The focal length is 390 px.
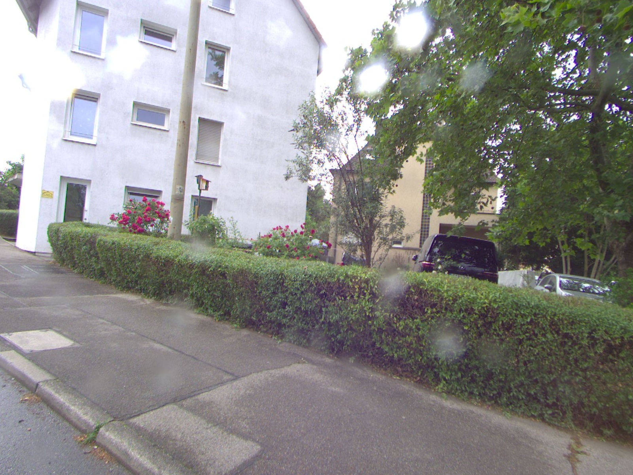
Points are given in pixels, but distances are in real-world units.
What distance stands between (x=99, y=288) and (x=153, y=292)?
156 cm

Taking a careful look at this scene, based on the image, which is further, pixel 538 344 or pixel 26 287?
pixel 26 287

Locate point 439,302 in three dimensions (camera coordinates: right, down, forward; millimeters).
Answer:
(1235, 631, 3904)

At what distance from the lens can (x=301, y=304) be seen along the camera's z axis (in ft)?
16.4

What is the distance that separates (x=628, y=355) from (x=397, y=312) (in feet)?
6.50

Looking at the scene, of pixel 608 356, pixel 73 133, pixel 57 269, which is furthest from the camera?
pixel 73 133

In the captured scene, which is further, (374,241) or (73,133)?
(73,133)

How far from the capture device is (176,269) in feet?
21.2

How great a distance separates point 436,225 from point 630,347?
23.7m

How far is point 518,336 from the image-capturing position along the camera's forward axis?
11.9 feet

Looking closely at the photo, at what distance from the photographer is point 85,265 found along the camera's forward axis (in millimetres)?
8782

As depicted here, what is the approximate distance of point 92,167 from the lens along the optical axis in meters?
12.7

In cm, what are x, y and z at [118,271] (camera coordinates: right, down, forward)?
(-395, 67, 781)

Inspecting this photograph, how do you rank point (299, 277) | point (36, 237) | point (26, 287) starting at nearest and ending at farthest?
point (299, 277)
point (26, 287)
point (36, 237)

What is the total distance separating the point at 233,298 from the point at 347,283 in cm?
204

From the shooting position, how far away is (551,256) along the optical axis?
2328 centimetres

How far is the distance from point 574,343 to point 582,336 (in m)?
0.09

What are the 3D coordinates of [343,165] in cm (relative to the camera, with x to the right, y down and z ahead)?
(50, -125, 715)

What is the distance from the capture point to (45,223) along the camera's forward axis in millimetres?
12202

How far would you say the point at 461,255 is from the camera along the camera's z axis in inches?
379

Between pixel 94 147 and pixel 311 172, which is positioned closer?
pixel 311 172

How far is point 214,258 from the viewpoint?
607cm

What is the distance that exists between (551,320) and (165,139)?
519 inches
